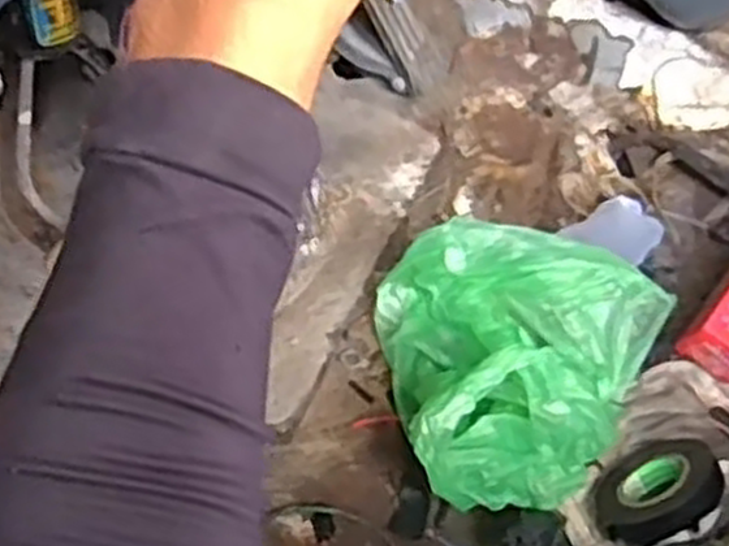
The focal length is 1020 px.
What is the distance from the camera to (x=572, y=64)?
81.3 centimetres

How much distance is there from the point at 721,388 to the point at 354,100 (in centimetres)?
34.0

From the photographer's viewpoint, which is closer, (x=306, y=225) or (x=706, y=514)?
(x=706, y=514)

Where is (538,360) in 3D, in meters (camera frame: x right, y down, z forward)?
(0.086, 0.044, 0.512)

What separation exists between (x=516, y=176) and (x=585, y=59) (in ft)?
0.42

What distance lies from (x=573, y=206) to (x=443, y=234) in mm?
167

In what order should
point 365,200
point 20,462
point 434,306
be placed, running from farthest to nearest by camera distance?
point 365,200
point 434,306
point 20,462

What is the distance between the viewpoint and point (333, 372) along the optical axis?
0.61 metres

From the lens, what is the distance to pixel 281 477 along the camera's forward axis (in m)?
0.56

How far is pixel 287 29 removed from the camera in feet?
0.77

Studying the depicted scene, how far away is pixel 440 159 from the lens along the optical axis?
0.75 metres

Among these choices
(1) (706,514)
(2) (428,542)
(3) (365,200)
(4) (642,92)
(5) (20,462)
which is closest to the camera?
(5) (20,462)

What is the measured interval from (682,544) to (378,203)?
1.001 feet

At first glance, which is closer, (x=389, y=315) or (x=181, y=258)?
(x=181, y=258)

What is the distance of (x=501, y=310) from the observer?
1.937 feet

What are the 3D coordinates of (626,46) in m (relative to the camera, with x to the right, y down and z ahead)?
(0.200, -0.174, 0.791)

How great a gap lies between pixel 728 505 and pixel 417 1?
48.4 cm

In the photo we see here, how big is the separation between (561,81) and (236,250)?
2.042ft

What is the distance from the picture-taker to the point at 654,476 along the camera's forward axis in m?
0.54

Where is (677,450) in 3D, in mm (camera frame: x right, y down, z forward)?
(163, 93, 540)

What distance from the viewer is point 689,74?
0.78m

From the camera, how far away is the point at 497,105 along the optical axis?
0.80 metres

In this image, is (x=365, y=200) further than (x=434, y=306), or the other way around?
(x=365, y=200)
